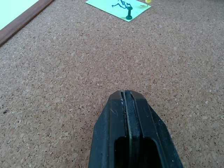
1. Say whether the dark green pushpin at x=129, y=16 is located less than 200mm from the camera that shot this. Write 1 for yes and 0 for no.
1
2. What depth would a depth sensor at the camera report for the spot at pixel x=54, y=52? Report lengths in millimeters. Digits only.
136
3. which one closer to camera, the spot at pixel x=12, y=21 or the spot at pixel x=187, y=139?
spot at pixel x=187, y=139
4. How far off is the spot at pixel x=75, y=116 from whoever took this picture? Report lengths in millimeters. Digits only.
100
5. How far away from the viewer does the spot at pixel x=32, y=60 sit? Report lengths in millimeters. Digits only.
130
